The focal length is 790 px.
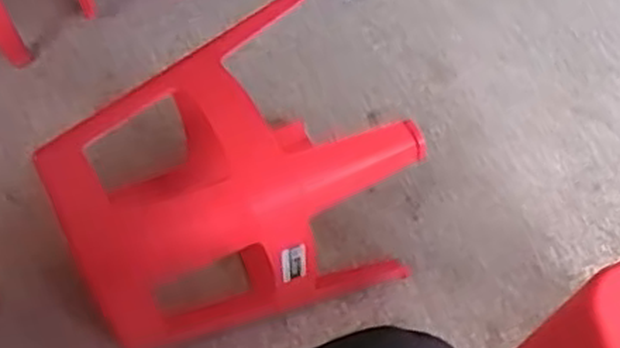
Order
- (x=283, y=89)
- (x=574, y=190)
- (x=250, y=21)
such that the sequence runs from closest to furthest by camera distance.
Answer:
1. (x=250, y=21)
2. (x=574, y=190)
3. (x=283, y=89)

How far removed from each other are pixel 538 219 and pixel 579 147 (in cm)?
16.2

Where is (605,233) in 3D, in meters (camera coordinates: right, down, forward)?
(0.516, 0.104, 1.383)

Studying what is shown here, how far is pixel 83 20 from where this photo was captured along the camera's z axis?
1.787m

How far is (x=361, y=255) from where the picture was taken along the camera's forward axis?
1386mm

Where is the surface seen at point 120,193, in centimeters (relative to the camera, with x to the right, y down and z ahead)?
(-31.4, 3.3, 131.5)

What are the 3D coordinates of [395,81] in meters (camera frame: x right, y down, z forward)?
(0.171, -0.185, 1.603)

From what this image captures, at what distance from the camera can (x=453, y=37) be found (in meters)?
1.742

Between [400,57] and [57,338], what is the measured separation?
843 mm

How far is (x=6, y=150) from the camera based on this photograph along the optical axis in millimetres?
1522

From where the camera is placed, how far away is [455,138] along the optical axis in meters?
1.508

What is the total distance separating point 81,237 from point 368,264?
47.2cm

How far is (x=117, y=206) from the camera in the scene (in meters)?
1.242

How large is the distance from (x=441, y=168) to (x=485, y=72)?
0.273 m

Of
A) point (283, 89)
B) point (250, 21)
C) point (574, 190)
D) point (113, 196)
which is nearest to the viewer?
point (250, 21)

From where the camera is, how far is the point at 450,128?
1.521 meters

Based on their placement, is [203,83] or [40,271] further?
[40,271]

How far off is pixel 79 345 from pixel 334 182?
56.4 centimetres

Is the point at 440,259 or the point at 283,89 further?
the point at 283,89

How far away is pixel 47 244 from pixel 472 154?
78.3cm

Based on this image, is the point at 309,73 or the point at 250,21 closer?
the point at 250,21

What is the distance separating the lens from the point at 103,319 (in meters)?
1.301

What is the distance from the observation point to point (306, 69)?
1651mm
